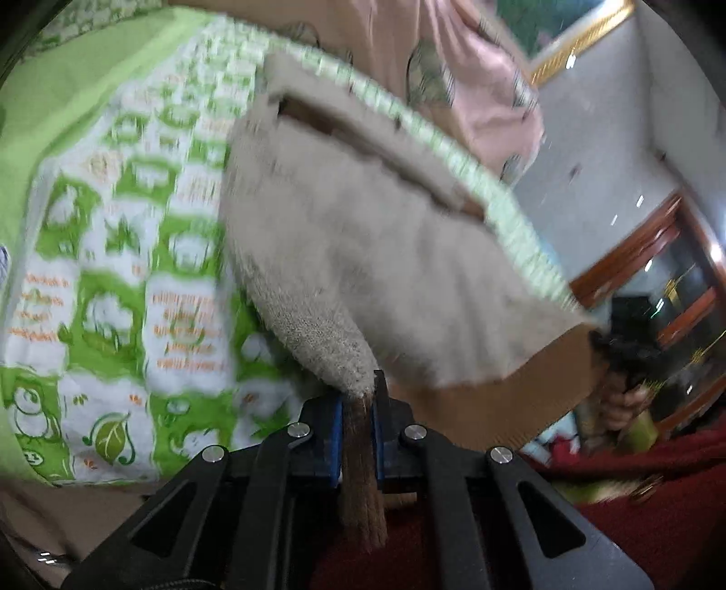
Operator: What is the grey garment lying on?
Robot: The patterned sheet
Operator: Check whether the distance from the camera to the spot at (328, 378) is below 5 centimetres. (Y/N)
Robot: N.
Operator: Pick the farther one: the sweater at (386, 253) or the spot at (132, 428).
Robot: sweater at (386, 253)
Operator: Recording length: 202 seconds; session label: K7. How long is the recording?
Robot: 202 seconds
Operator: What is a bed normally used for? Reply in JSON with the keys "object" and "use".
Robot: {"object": "bed", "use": "sleeping or resting on"}
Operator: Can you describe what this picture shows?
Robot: A black gripper pinches part of a grey garment lying on a bed with a green-and-white patterned sheet, while a hand holds another black device on the right.
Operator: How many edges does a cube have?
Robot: A cube has 12 edges.
